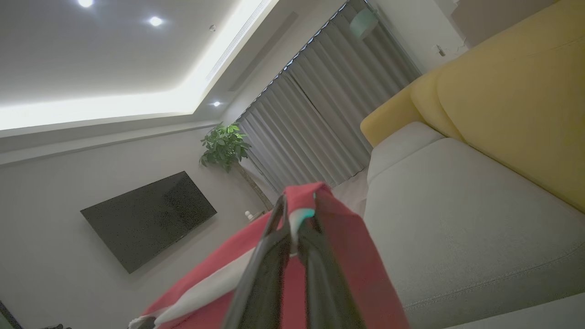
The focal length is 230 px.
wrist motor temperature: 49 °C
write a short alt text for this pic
Tilted view of a living room with a sofa, grey curtains, a leafy plant and a wall-mounted screen, with red and white fabric in the foreground.

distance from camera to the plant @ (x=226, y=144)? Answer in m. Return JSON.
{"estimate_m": 3.40}

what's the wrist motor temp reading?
The wrist motor temperature reads 49 °C.

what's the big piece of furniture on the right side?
It's a sofa with light grey cushions and a yellow back.

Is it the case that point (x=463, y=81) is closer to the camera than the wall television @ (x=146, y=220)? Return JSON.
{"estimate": true}

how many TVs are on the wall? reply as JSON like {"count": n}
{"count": 1}

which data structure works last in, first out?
A stack

